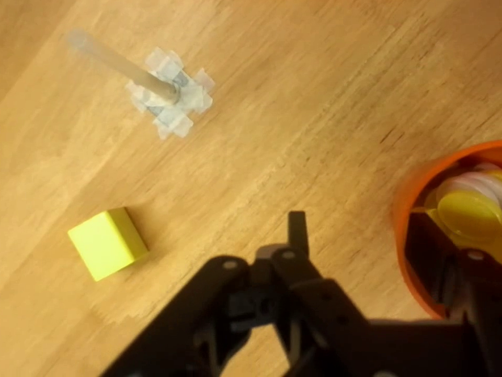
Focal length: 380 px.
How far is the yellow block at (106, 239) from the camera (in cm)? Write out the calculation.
Actual size ~ 3.5 cm
Opposite edges: (93, 216), (122, 268)
Size in the image = sqrt((122 - 93)**2 + (268 - 216)**2) = 60 px
Depth = focal length * actual size / size in the image = 380 * 3.5 / 60 = 22.2 cm
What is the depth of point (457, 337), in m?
0.092
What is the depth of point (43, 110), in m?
0.245
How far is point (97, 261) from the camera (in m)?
0.225
